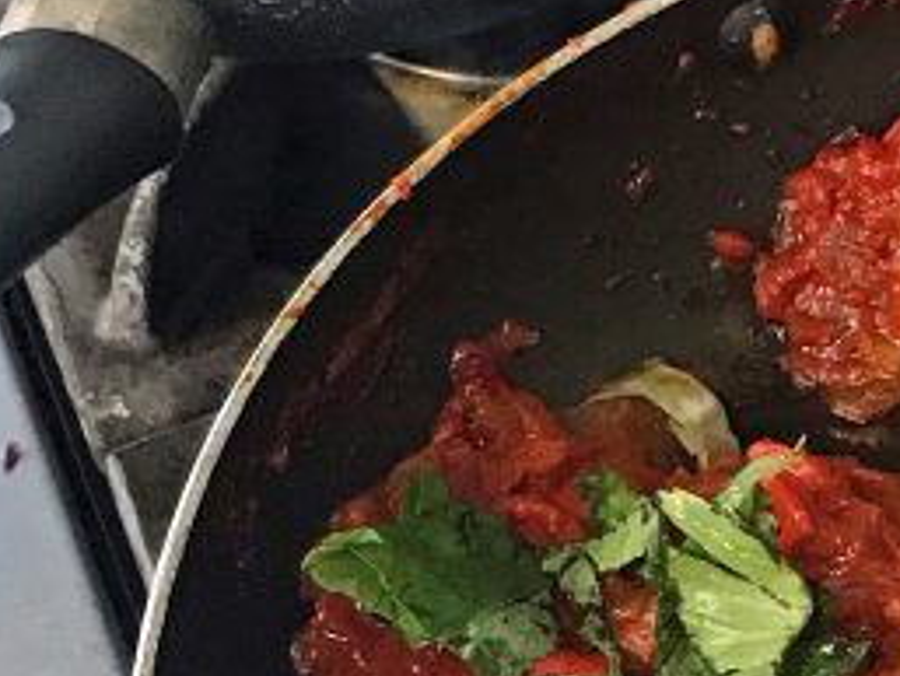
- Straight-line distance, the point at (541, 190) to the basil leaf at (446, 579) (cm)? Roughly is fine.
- around 8 cm
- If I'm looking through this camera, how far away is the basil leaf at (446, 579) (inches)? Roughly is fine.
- around 25 in
